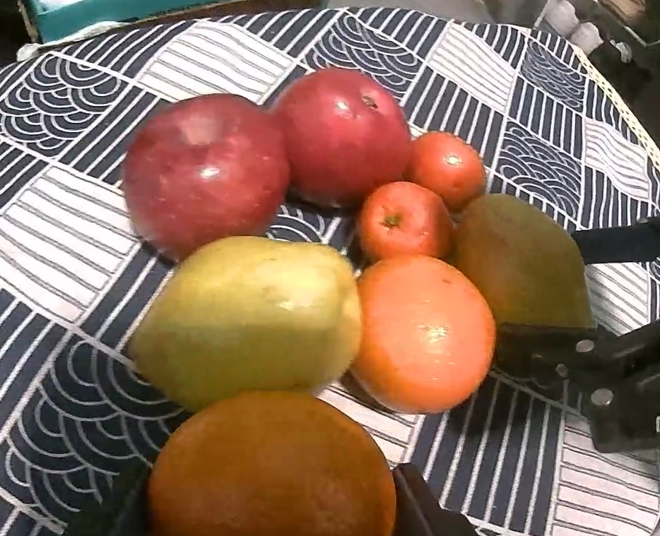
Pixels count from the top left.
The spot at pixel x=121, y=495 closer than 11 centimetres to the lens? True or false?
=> true
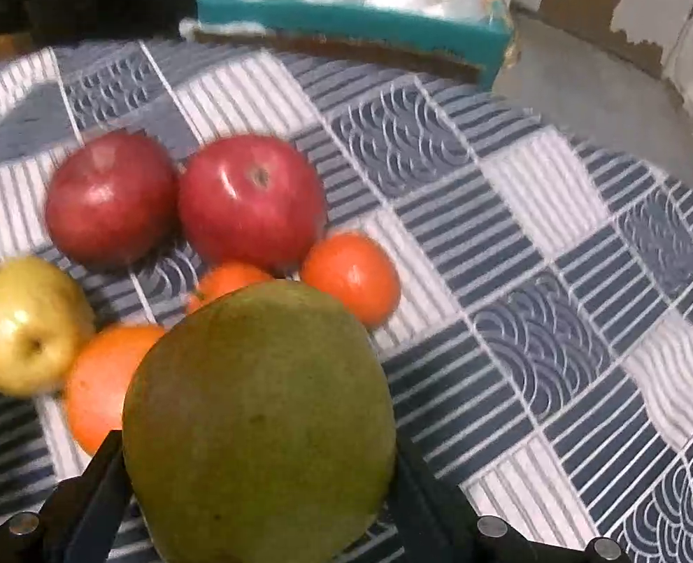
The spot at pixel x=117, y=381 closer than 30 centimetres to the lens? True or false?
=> true
